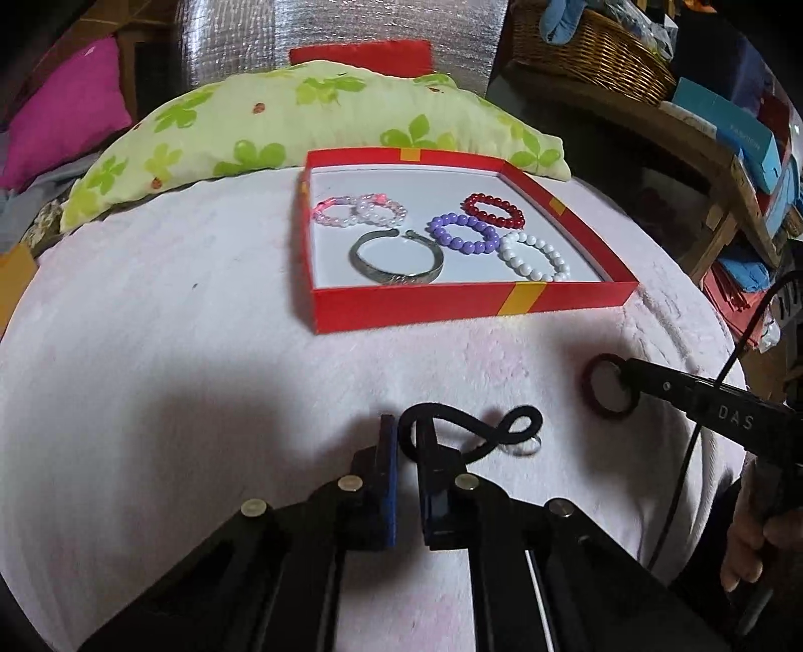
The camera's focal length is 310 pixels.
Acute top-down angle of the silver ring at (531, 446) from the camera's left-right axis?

around 12°

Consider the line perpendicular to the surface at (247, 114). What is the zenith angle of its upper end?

around 42°

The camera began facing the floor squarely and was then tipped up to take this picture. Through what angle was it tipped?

around 42°

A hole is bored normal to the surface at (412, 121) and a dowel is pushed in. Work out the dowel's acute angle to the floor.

around 24°

